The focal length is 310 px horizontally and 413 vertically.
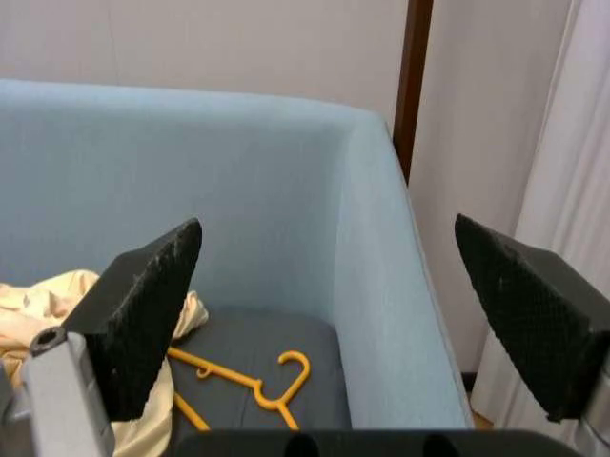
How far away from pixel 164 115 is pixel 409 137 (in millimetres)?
530

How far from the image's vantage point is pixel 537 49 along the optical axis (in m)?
0.76

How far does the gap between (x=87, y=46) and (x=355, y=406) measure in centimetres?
87.1

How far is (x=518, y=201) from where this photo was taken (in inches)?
34.39

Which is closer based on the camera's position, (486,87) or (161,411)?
(161,411)

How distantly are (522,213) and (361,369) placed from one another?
59.8cm

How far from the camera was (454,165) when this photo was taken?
2.779ft

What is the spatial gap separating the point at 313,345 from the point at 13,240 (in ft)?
2.38

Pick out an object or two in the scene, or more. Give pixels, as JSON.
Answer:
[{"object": "hanger", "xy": [251, 385]}]

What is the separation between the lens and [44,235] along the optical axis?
72.1 centimetres

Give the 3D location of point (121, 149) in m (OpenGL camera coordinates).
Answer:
(-0.403, 0.133, -0.684)

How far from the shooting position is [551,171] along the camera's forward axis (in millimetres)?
687

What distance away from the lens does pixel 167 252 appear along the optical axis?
94 millimetres

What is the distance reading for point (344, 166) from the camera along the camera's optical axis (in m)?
0.67

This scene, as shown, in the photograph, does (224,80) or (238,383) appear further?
(224,80)

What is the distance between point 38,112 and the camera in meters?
0.67

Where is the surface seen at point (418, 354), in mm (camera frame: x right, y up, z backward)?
(124, -100, -329)
